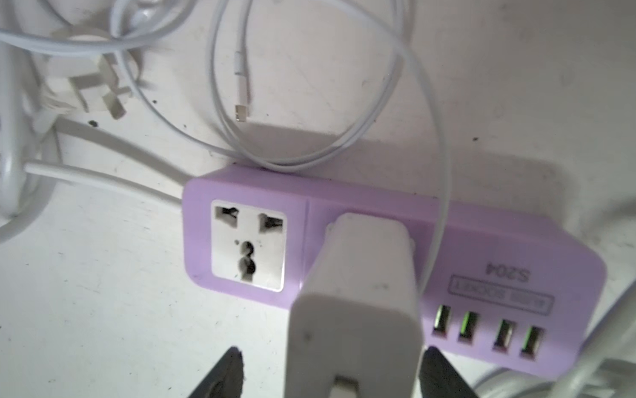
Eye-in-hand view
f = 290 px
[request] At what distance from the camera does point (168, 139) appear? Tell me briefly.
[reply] From the lens, point (168, 139) is about 15.6 cm away.
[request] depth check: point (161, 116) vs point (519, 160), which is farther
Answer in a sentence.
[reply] Of point (161, 116) and point (519, 160), the camera is farther from point (161, 116).
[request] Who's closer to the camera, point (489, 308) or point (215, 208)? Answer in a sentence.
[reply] In this photo, of point (489, 308) and point (215, 208), the one closer to the camera is point (489, 308).
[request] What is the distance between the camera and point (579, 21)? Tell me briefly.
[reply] Looking through the camera, point (579, 21) is about 9.8 cm away.
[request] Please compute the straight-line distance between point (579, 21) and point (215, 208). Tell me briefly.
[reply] The estimated distance from point (215, 208) to point (579, 21) is 15.4 cm.
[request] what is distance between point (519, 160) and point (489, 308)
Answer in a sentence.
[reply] Measured in 3D, the distance from point (519, 160) to point (489, 308) is 5.8 cm.
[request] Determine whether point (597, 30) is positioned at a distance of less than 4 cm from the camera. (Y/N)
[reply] N
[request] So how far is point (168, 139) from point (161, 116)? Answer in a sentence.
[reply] The direct distance between point (168, 139) and point (161, 116) works out to 1.1 cm.
